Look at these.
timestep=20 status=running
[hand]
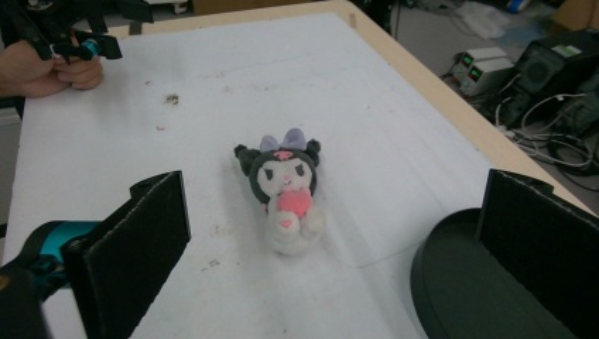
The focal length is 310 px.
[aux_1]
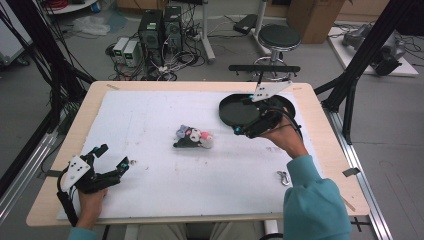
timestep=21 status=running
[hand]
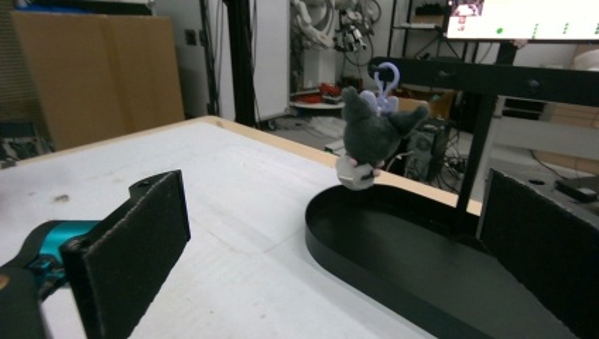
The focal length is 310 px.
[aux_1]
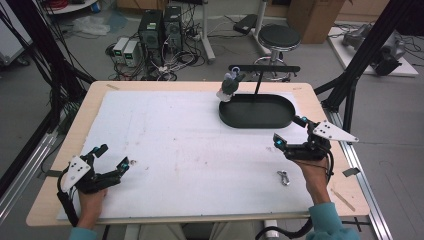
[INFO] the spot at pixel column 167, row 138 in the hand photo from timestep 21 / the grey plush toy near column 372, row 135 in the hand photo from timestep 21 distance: 46.8 cm
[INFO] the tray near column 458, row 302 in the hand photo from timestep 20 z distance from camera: 26.5 cm
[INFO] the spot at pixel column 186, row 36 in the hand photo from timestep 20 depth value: 50.8 cm
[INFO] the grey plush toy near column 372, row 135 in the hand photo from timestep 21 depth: 33.6 cm
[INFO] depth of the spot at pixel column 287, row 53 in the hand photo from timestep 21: 273.0 cm
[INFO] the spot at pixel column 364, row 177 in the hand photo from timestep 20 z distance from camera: 34.7 cm
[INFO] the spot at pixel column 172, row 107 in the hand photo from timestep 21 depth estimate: 204.9 cm
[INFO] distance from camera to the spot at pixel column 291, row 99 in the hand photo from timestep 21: 310.2 cm
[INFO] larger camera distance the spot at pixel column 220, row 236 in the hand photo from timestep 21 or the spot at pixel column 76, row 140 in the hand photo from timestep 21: the spot at pixel column 76, row 140 in the hand photo from timestep 21
